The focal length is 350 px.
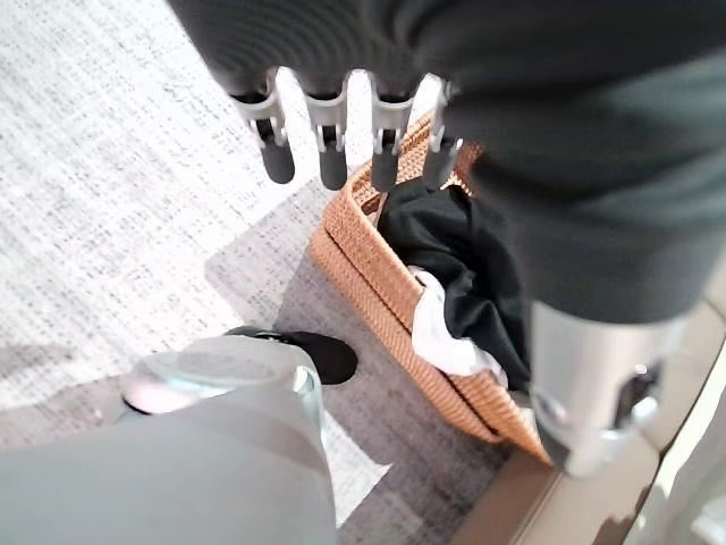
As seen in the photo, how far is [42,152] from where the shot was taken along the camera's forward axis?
1.554 ft

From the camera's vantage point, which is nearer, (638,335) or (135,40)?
(638,335)

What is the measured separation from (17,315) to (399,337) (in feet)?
1.576

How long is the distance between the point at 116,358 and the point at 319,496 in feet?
1.429

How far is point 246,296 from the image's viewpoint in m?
0.495

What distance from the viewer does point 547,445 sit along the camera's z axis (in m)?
0.092

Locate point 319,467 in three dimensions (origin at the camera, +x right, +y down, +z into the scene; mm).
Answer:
(-23, 78, 159)

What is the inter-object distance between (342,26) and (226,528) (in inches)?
4.97

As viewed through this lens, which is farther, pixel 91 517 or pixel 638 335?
pixel 91 517

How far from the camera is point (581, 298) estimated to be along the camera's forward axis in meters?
0.061

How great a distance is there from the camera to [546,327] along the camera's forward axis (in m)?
0.070

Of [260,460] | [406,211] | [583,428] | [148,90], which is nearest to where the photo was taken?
[583,428]

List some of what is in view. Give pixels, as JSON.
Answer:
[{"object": "pale cloth", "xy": [440, 335]}]

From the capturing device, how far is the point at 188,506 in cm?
10.2

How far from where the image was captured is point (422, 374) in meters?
0.483

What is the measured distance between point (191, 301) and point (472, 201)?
0.380 meters

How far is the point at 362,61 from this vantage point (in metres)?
0.072

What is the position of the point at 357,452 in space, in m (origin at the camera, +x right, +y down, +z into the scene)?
(-0.019, 0.227, 0.505)
